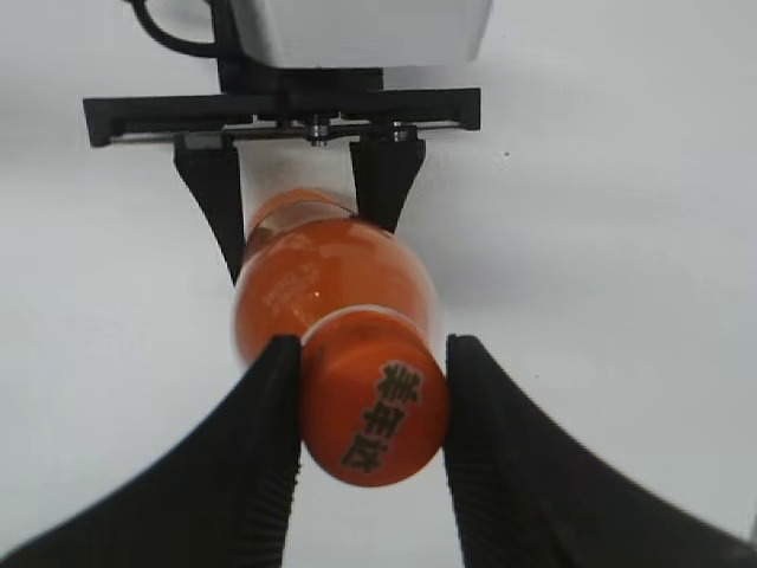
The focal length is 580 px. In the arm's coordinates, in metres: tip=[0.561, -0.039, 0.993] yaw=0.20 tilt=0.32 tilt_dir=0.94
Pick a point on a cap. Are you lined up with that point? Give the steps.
Cap: pixel (375, 413)
Going straight down, the gripper lands at: (375, 384)
Error right in the picture ≈ -0.004 m
Error up in the picture ≈ 0.001 m
Picture right, in the arm's axes = (cos(yaw), sin(yaw)) = (cos(0.20), sin(0.20)) = (0.980, 0.199)
Picture up, in the arm's axes = (-sin(yaw), cos(yaw)) = (-0.199, 0.980)
Move = error right × picture right + error up × picture up = -0.004 × (0.980, 0.199) + 0.001 × (-0.199, 0.980) = (-0.004, 0.000) m
Goal = tip + move = (0.561, -0.039) + (-0.004, 0.000) = (0.557, -0.039) m
Distance to move = √((-0.004)² + 0.000²) = 0.004 m
Lined up (within 0.02 m)? 0.004 < 0.02, so yes
